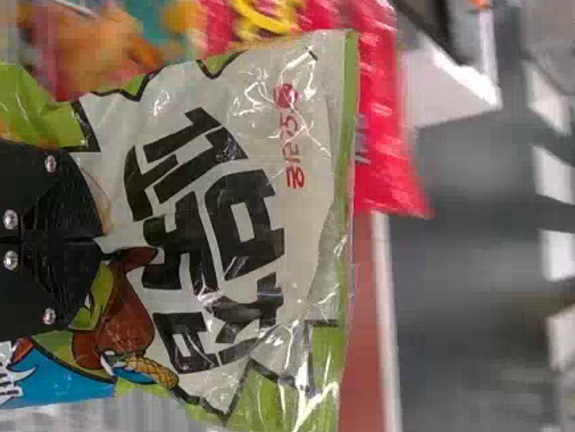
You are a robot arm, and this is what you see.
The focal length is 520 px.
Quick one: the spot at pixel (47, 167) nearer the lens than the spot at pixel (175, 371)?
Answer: Yes
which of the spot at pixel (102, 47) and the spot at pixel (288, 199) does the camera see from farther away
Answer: The spot at pixel (102, 47)
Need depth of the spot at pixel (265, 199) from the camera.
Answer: 167 mm
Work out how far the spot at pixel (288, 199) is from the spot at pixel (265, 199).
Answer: 7 mm
